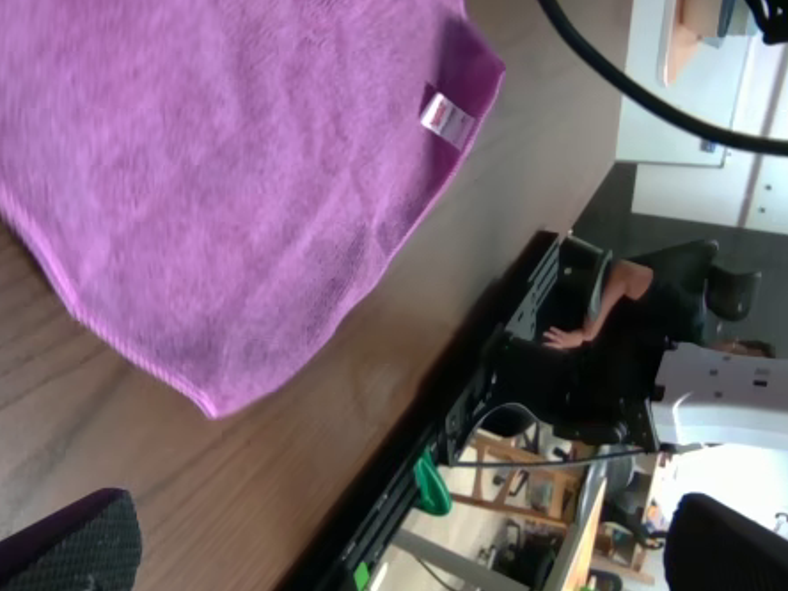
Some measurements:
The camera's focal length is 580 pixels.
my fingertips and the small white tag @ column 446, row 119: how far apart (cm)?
Around 30.3 centimetres

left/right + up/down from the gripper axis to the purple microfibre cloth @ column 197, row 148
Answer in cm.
Left: 7.5 centimetres, up: 3.3 centimetres

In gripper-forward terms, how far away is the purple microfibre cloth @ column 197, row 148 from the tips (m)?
Around 0.154 metres

